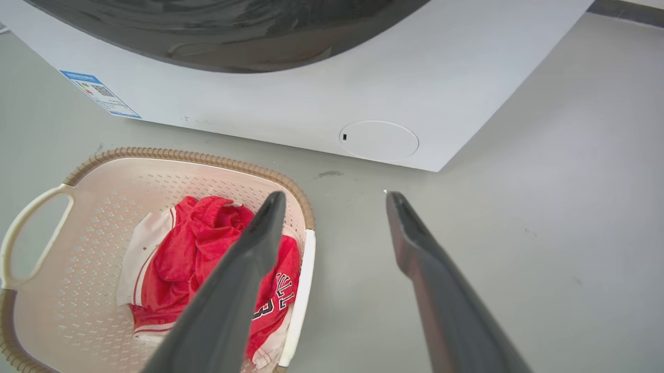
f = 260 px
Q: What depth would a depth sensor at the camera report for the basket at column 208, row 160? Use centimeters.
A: 29.8 centimetres
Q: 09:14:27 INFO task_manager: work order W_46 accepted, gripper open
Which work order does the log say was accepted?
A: W_46
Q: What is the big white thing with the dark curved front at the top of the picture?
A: It looks like a front-loading washing machine.
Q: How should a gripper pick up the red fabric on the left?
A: Pinch a raised fold and lift slowly.
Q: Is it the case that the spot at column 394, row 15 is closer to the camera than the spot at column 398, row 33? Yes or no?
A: yes
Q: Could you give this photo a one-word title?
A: Laundry
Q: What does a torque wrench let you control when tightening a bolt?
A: How much torque is applied
